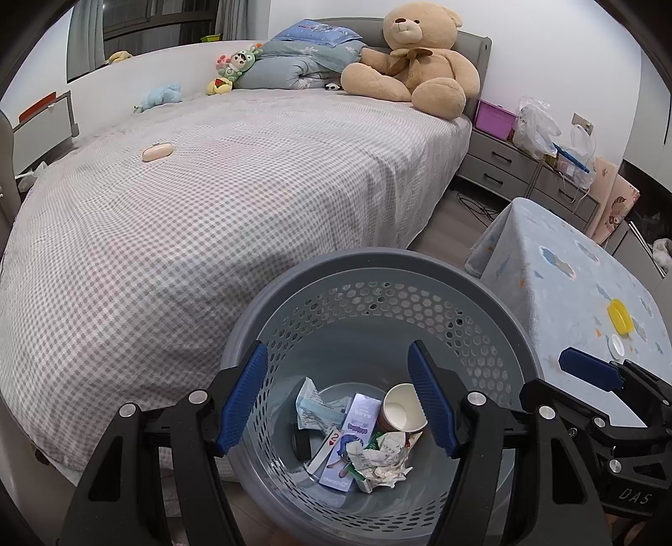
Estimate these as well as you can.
(1) please estimate depth for the gray bin located at (378, 269)
Measure in centimetres.
Solution: Approximately 25.5 cm
(2) Give me the range from the camera to the spot at (518, 407). Measure in centimetres.
Solution: Approximately 17.2 cm
(3) Camera distance of the pale wrapper located at (312, 405)? Measure in centimetres.
Solution: Approximately 31.9 cm
(4) How far back from the lens is the spot at (467, 435)? Measure in centimetres.
Solution: Approximately 6.1 cm
(5) The spot at (197, 450) and the spot at (166, 191): which of them is farther from the lens?
Solution: The spot at (166, 191)
(6) how far away is the bed located at (210, 209) from the gray bin located at (378, 269)
Measure in centimetres.
Solution: Approximately 16.7 cm
